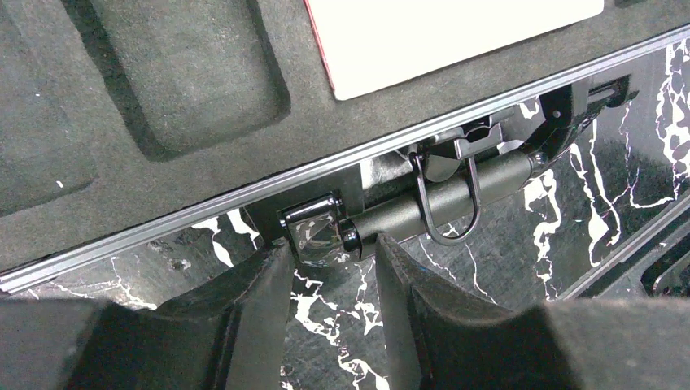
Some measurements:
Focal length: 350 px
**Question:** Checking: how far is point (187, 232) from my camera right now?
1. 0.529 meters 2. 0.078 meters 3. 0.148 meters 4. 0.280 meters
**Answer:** 3.

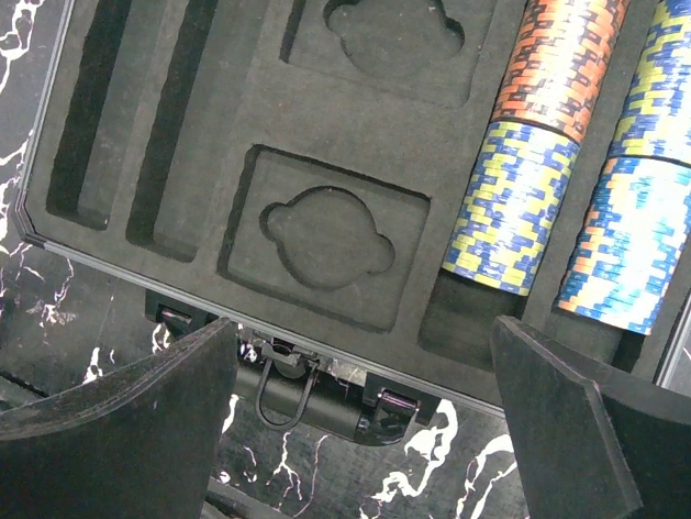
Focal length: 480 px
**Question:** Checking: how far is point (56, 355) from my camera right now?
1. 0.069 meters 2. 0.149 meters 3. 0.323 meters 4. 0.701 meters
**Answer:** 3.

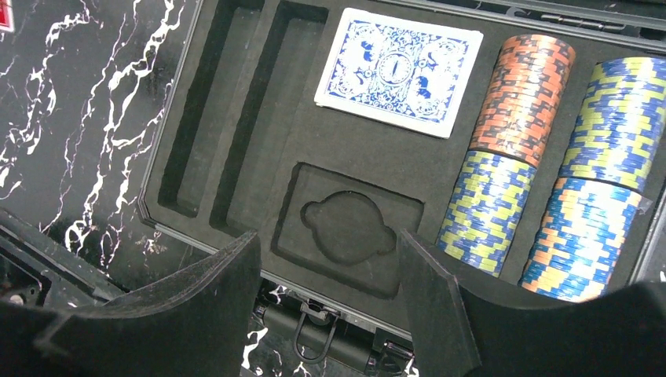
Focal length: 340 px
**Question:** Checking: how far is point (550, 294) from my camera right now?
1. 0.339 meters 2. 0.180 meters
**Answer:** 2.

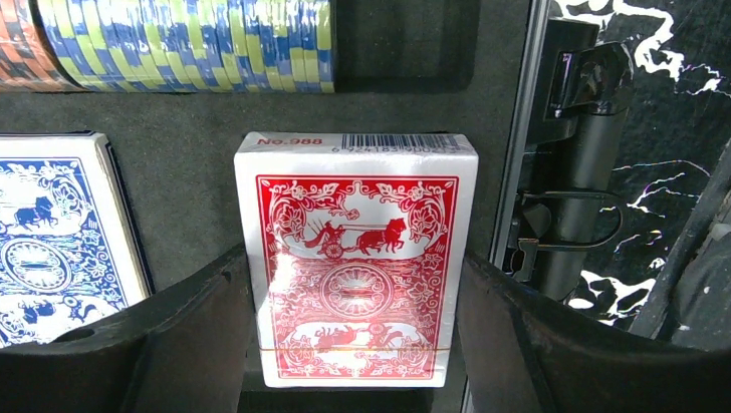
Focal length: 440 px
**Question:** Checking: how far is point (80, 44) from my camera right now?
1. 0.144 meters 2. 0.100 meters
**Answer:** 2.

